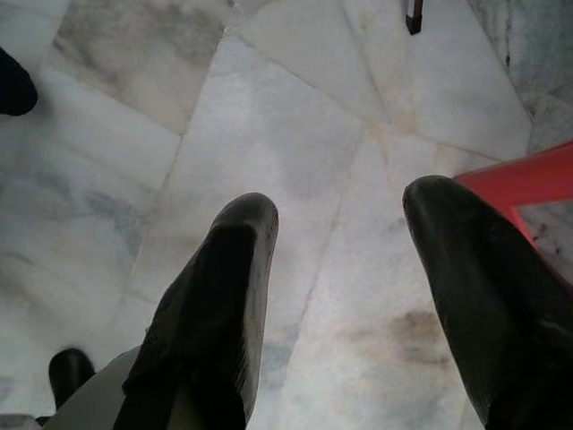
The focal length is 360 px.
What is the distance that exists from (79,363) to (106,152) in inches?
14.88

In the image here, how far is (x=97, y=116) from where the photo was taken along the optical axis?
2.231 ft

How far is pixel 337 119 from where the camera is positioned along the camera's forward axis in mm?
689

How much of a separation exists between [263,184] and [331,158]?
0.137 metres

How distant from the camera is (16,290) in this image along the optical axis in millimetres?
643

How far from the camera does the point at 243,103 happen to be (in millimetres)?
687

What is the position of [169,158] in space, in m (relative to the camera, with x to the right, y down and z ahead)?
(-0.222, -0.096, 0.673)

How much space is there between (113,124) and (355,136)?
18.09 inches

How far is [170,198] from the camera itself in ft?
2.182

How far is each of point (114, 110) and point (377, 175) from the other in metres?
0.513

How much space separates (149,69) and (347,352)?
2.128 feet

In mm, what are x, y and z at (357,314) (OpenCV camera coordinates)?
(126, 191, 659)

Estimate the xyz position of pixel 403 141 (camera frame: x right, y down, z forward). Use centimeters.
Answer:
(21.8, -13.1, 68.9)

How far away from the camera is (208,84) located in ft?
2.263

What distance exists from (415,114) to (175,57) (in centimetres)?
47.5

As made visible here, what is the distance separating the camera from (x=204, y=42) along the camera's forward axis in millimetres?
699

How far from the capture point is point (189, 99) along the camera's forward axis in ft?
2.251

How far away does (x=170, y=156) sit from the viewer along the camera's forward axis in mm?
674
